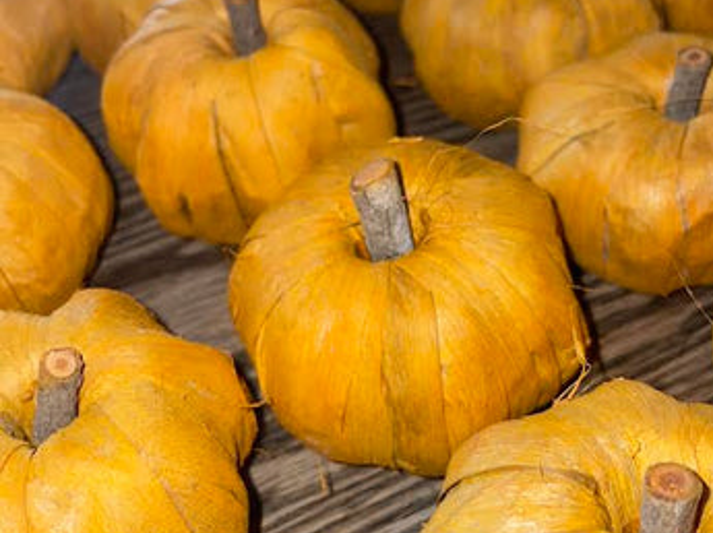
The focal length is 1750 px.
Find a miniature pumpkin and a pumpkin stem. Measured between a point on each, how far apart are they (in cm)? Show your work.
Miniature pumpkin: at (408, 304), depth ≈ 42.7 cm
Pumpkin stem: at (383, 209), depth ≈ 42.6 cm
Offset across the image ≈ 2.4 cm
Depth offset = 42.7 - 42.6 = 0.1 cm
Straight-line distance = √(offset across the image² + depth offset²) = √(2.4² + 0.1²) = 2.4 cm
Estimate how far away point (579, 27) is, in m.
0.539
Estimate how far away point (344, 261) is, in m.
0.437
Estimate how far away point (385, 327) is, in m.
0.427
